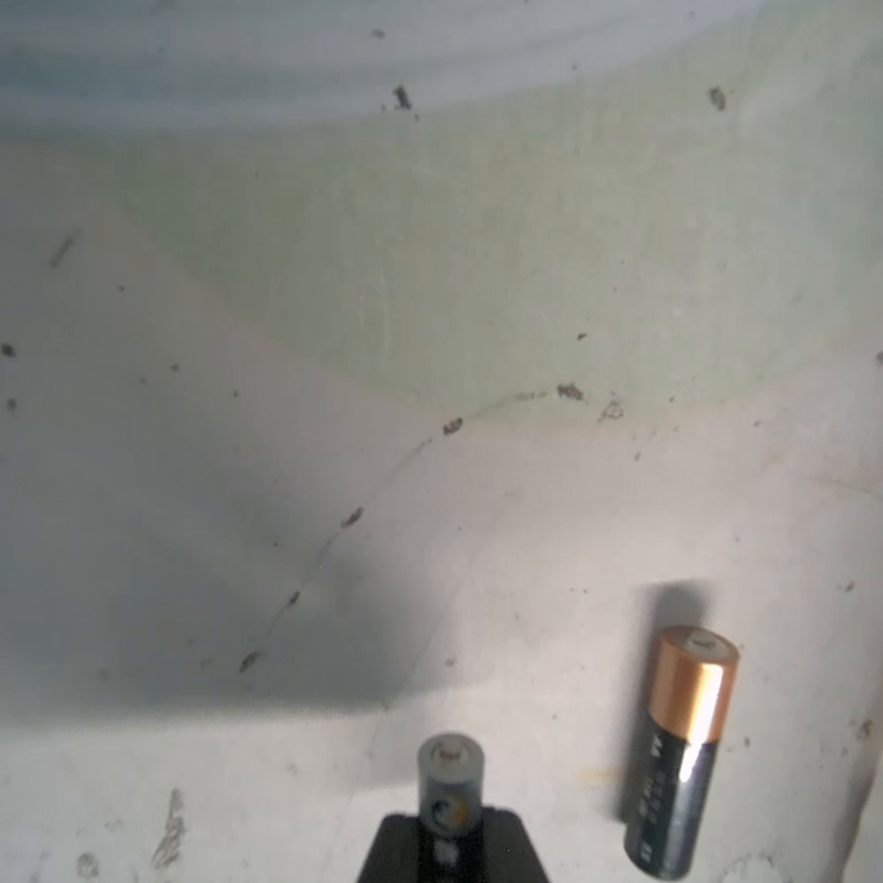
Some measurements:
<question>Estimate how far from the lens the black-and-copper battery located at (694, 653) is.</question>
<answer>about 11.1cm</answer>
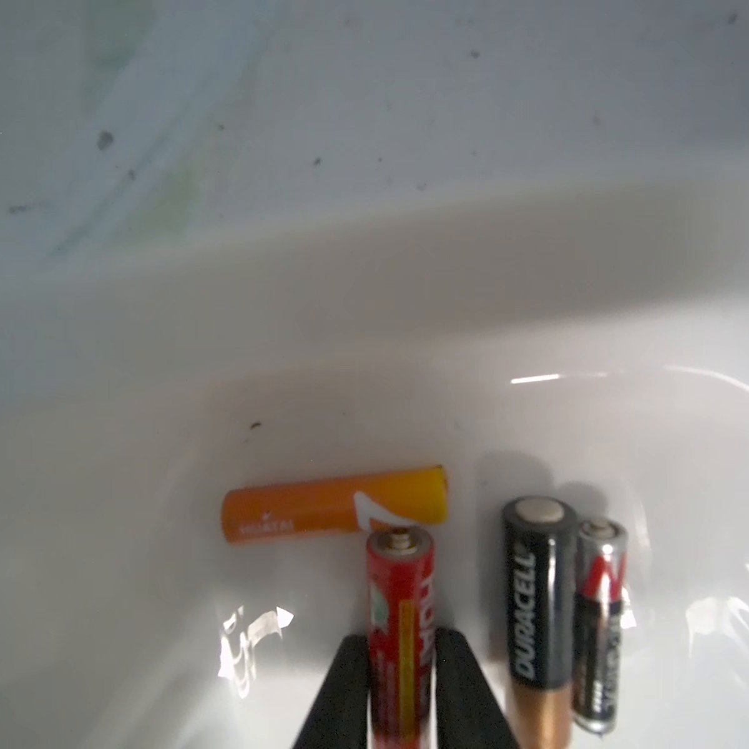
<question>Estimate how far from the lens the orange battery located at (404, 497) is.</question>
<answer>about 7.6cm</answer>
